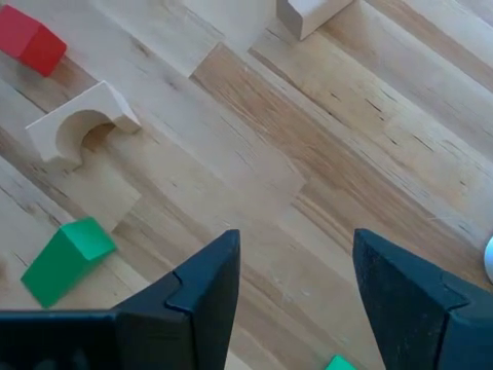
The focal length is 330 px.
If you faced the camera, which of your ears, right or left, would be nearer to the green block at 81,245?
right
If this photo were cropped to just its right half, would most of the green block at 81,245 survive the crop?
no
